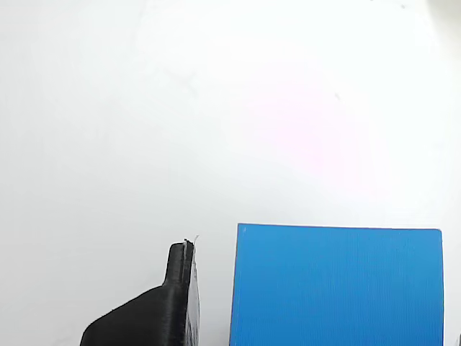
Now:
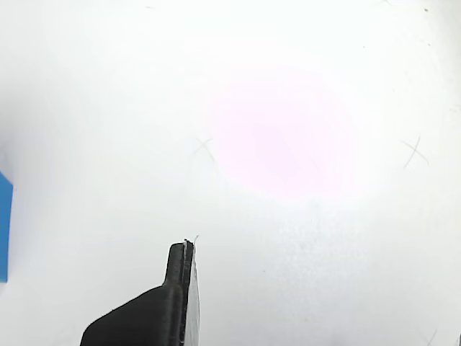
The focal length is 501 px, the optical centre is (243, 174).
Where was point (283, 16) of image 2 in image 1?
out of view
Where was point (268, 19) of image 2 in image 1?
out of view
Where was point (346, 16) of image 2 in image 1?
out of view
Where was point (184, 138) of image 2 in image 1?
out of view
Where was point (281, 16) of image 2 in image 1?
out of view
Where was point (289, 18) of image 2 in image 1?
out of view
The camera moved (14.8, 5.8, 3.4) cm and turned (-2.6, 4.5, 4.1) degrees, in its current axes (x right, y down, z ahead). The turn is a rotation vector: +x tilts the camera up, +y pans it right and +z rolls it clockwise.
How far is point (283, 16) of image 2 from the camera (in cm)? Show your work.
Same point in image 1: out of view, so can't triangulate
Depth ≈ 26.8 cm
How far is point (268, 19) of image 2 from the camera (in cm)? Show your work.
Same point in image 1: out of view, so can't triangulate
Depth ≈ 26.8 cm
